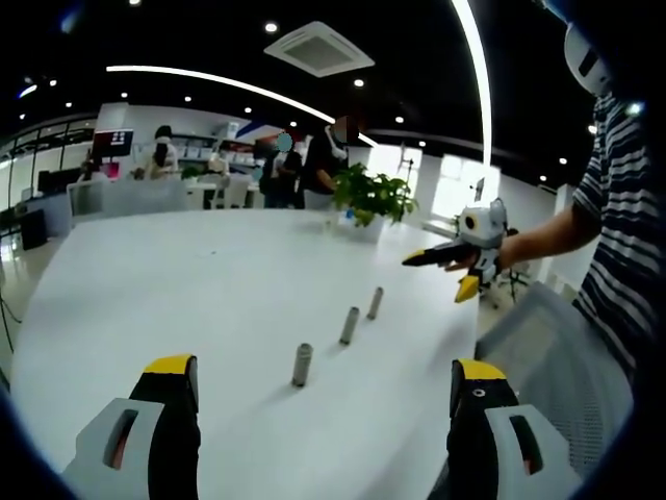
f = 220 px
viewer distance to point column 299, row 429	157 mm
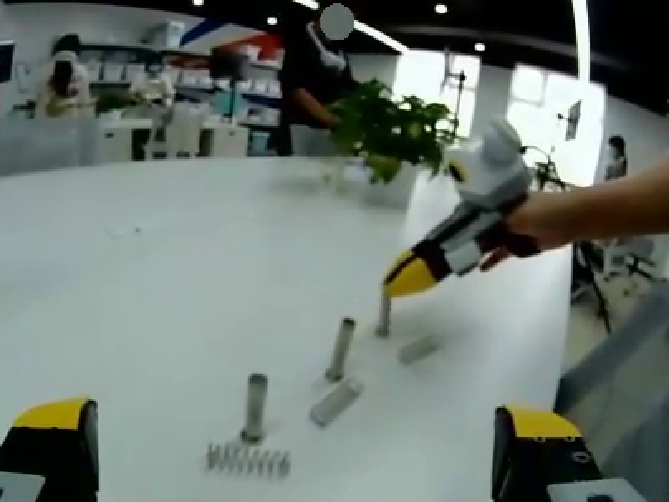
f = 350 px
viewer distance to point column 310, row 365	301 mm
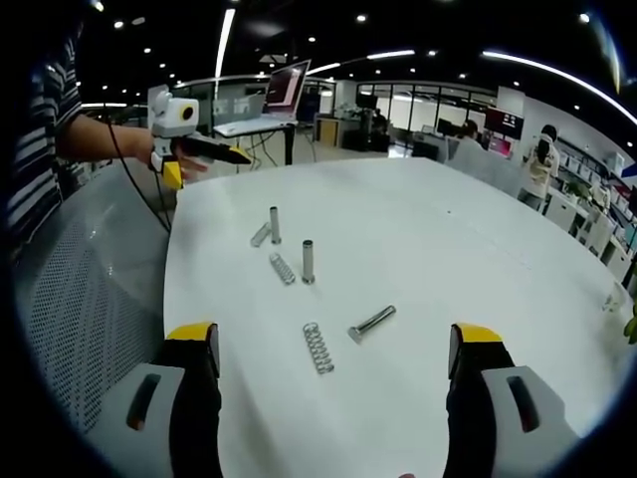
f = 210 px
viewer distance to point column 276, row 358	169 mm
